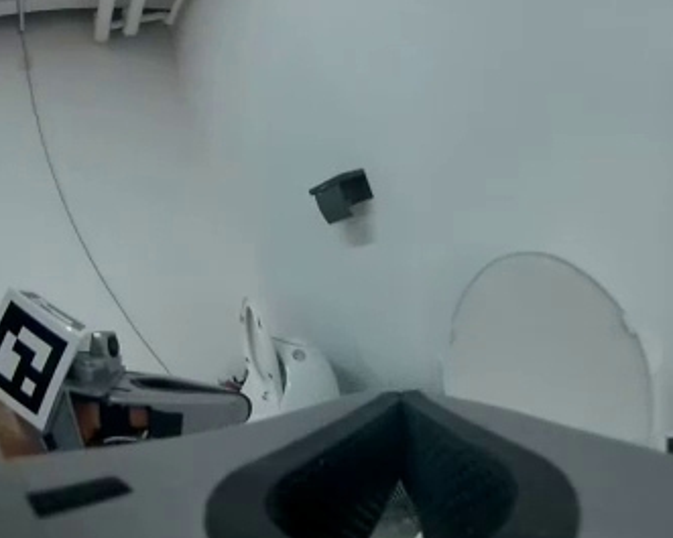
I want to know how far the surface at [635, 214] is from the camera. (in cm)

45 cm, roughly.

The surface at [621, 177] vs the surface at [238, 258]: is the first one farther from the camera? Return a boolean.

False

How far from the camera would you say the surface at [472, 256] is in cm?

78 cm from the camera.

If you measured from the camera, would the surface at [458, 266] or the surface at [545, 378] be closer?

The surface at [545, 378] is the nearer one.

